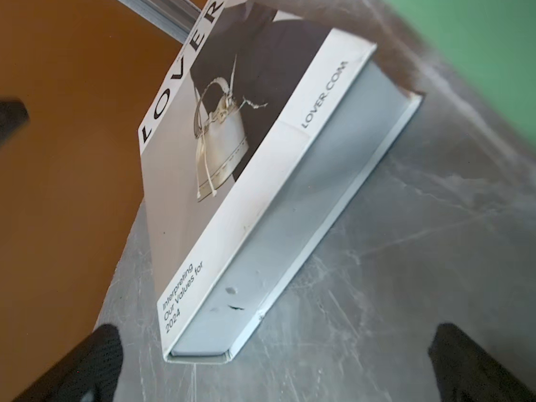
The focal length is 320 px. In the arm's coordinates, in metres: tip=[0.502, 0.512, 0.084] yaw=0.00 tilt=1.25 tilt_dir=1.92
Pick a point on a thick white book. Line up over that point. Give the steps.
Thick white book: pixel (277, 115)
Spot straight below the gripper: (377, 356)
Offset right in the image ~ -0.006 m
Offset up in the image ~ 0.096 m
Image right, in the arm's axes = (cos(yaw), sin(yaw)) = (cos(0.00), sin(0.00)) = (1.000, 0.000)
Image up, in the arm's axes = (-sin(yaw), cos(yaw)) = (0.000, 1.000)
Move = offset right * image right + offset up * image up = -0.006 * (1.000, 0.000) + 0.096 * (0.000, 1.000) = (-0.006, 0.096) m
New position = tip + move = (0.502, 0.512) + (-0.006, 0.096) = (0.496, 0.608) m
Distance to move = sqrt((-0.006)**2 + 0.096**2) = 0.096 m
Lined up before moving (within 0.02 m)? 0.096 >= 0.02, so no
